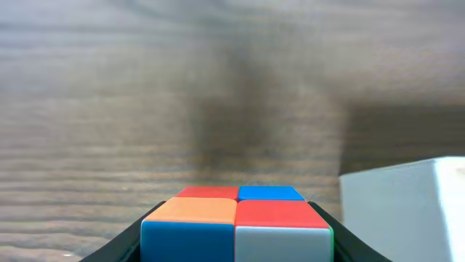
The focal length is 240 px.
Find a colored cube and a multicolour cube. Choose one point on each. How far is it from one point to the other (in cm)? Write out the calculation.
Colored cube: at (283, 231), depth ≈ 6.0 cm
Multicolour cube: at (205, 228), depth ≈ 6.2 cm
Difference in the image plane ≈ 2.0 cm
Depth difference = 6.2 - 6.0 = 0.2 cm
Straight-line distance = √(difference in the image plane² + depth difference²) = √(2.0² + 0.2²) = 2.0 cm
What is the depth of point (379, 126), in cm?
20.1
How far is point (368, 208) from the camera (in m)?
0.156
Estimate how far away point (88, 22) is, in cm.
23.9
